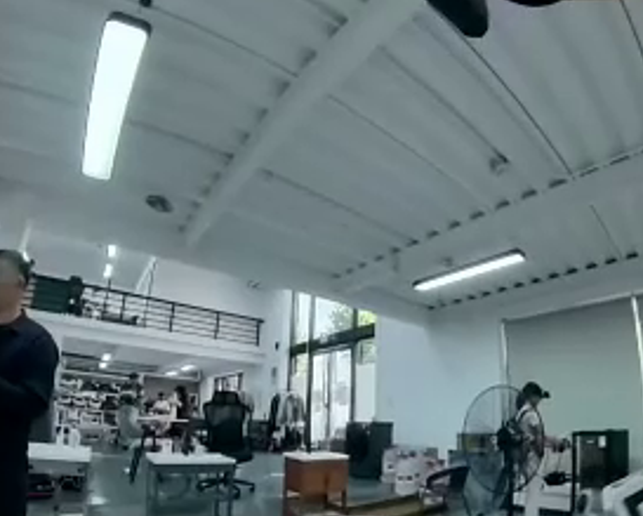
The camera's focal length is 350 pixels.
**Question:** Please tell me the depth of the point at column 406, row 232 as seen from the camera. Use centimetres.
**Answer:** Around 340.5 centimetres.

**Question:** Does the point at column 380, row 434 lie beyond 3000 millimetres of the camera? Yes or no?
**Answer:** Yes.

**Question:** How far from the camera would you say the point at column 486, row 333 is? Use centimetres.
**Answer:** Looks like 455.4 centimetres.

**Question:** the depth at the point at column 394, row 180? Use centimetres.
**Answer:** Roughly 272.4 centimetres.

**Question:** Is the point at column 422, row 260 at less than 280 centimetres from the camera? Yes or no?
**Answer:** No.

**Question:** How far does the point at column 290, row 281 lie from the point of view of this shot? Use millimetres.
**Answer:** It's about 4097 millimetres away.

